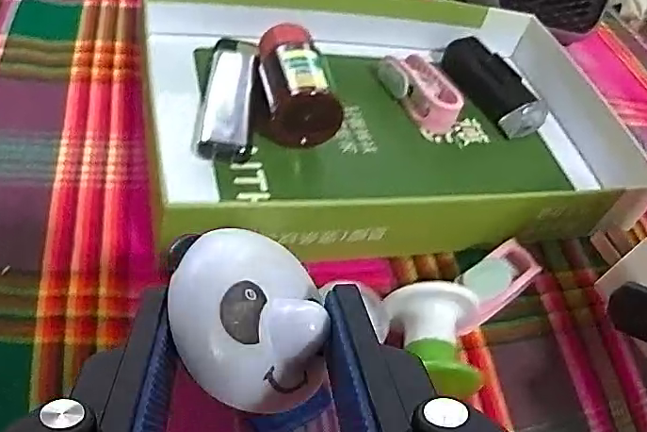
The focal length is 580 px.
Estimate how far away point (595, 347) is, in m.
0.201
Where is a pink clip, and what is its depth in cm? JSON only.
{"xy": [423, 90], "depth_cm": 27.2}
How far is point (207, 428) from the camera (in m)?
0.160
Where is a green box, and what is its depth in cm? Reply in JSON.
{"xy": [380, 215], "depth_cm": 19.4}
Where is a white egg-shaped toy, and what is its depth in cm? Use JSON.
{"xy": [237, 332], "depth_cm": 10.6}
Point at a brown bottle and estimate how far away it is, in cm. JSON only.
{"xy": [296, 87], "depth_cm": 23.3}
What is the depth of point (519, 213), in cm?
21.3
